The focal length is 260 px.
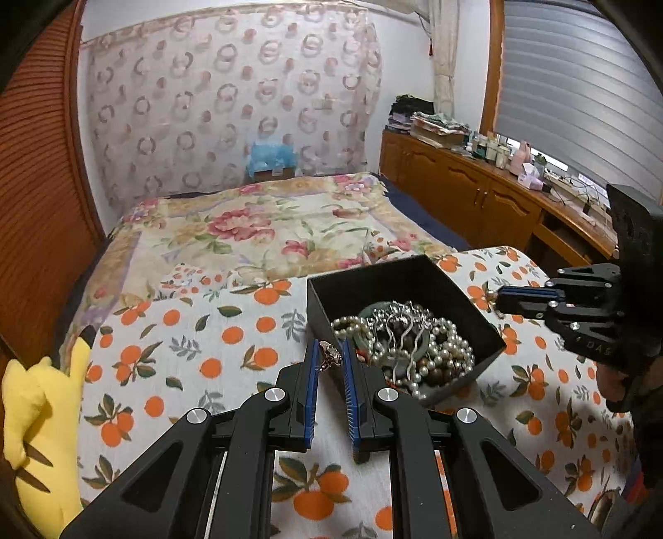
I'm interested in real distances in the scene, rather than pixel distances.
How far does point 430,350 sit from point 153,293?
0.73 m

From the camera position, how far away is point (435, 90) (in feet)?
5.08

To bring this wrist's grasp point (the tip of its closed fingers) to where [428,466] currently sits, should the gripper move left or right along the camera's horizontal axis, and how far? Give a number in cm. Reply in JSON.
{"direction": "right", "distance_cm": 2.5}

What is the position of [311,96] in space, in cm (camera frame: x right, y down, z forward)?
(-14.7, -141.9, 157.4)

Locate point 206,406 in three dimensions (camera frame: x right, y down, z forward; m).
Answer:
(-0.103, 0.103, 0.175)

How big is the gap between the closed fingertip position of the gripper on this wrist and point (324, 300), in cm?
10.0

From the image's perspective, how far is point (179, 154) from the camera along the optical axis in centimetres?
146.6

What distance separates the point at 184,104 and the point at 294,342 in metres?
1.93

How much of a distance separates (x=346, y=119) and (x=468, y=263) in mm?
1905

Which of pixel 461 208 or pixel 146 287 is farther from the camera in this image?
pixel 461 208

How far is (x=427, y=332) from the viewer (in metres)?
0.22

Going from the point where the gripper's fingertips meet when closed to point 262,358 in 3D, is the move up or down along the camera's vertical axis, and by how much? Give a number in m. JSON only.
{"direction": "down", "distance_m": 0.033}

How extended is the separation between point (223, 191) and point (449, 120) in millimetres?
1591

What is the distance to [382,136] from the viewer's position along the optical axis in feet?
6.51

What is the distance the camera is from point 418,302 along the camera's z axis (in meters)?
0.27

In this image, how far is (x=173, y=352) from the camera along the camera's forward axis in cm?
20.9

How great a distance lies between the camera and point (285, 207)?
1089 millimetres

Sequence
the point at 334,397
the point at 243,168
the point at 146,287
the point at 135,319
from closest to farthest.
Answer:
the point at 334,397, the point at 135,319, the point at 146,287, the point at 243,168

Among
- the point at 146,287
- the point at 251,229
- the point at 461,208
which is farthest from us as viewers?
the point at 461,208

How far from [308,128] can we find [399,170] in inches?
32.29

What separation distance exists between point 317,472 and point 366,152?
2315mm

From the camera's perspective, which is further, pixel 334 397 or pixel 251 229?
pixel 251 229

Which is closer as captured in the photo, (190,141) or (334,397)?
(334,397)

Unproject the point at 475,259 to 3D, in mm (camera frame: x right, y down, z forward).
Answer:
(224, -35, 352)

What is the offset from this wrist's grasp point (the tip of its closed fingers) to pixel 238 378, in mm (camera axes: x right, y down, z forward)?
(-79, 48, 69)

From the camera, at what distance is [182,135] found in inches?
54.73

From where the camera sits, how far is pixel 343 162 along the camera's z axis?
197.0 cm
